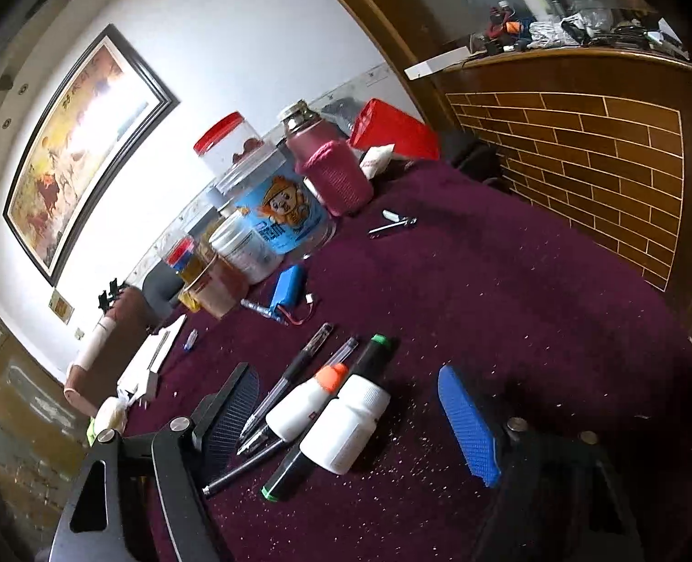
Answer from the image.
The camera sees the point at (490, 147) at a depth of 88.4 centimetres.
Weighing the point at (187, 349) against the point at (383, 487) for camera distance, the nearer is the point at (383, 487).
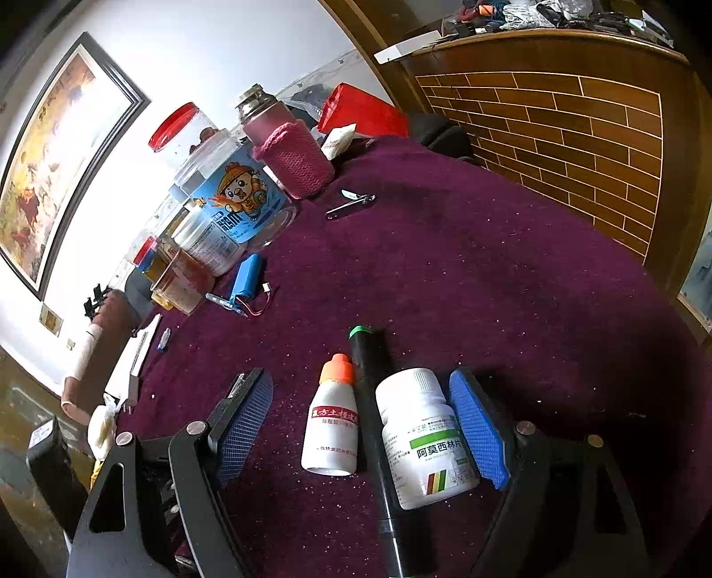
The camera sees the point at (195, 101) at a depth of 100.4 centimetres.
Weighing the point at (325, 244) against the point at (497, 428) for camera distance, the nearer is the point at (497, 428).
